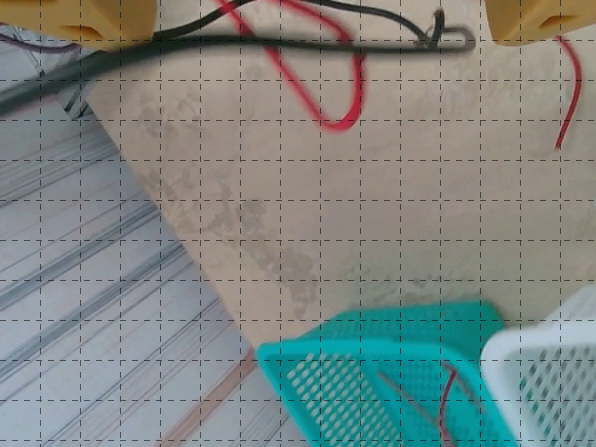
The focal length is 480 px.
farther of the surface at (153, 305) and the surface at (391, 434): the surface at (153, 305)
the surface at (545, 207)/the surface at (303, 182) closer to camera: the surface at (545, 207)
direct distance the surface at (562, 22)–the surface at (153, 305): 73 cm
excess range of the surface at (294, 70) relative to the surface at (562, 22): 34 cm
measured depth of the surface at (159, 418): 71 cm
